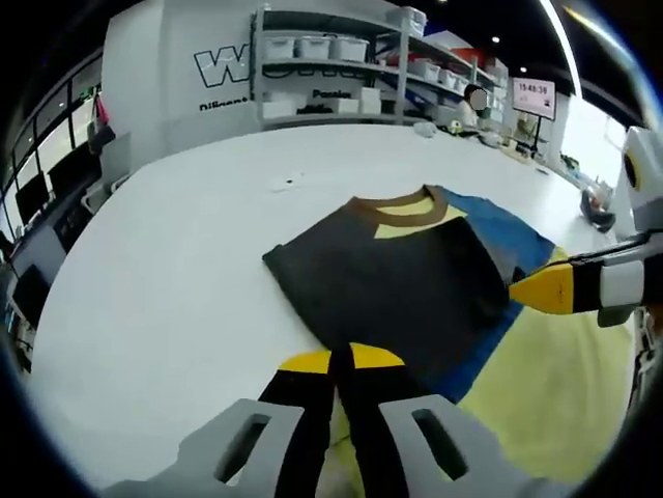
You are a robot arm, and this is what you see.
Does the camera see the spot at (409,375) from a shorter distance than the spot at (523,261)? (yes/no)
Yes

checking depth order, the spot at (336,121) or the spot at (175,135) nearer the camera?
The spot at (175,135)

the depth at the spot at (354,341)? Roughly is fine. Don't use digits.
One hundred twenty-two millimetres

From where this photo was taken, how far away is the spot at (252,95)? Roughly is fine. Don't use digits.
One thousand eight hundred sixteen millimetres

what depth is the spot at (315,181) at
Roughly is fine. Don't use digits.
Three hundred twenty-one millimetres

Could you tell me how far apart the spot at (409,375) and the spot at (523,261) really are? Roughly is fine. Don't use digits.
Two hundred seventeen millimetres

